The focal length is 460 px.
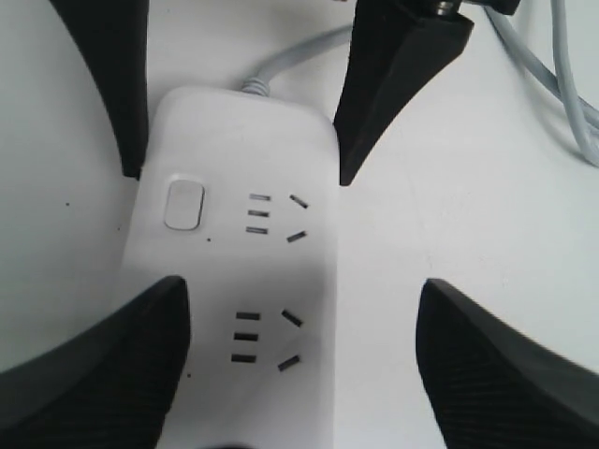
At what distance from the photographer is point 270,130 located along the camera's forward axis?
0.170 m

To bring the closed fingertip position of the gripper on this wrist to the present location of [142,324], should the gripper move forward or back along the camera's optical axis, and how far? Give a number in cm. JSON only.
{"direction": "back", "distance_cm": 3.0}

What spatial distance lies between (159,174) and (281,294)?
57 mm

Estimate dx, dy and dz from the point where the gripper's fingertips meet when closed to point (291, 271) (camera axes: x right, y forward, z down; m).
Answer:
(-0.004, 0.032, -0.011)

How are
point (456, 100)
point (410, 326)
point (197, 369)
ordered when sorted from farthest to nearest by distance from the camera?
point (456, 100) > point (197, 369) > point (410, 326)

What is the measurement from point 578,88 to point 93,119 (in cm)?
25.0

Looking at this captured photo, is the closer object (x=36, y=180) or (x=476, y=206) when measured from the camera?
(x=36, y=180)

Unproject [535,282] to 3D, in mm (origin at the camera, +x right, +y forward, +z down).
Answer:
(105, 207, 35)

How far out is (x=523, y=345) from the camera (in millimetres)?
84

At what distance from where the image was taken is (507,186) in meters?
0.222

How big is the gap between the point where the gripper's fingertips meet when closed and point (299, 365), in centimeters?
2.7

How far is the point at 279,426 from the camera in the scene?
0.135m

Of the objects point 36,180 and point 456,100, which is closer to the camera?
point 36,180

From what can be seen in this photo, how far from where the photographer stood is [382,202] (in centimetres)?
20.3

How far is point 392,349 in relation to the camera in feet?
0.593

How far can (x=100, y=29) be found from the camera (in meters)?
0.122

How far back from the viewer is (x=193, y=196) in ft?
0.505

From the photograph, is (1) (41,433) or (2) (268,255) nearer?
(1) (41,433)

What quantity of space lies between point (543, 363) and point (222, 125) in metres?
0.125

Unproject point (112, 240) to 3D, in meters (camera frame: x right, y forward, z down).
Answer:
(-0.069, 0.171, 0.014)

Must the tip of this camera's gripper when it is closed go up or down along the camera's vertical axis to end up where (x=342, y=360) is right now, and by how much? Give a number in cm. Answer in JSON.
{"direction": "down", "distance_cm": 2.5}

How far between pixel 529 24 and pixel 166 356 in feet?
0.892

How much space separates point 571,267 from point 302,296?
5.49 inches

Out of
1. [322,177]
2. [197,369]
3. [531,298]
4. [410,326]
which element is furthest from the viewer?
[531,298]

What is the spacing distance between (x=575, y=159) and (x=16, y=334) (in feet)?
0.846

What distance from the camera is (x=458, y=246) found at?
20.4cm

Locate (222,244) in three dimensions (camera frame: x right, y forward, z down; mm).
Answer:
(-25, 150, 13)
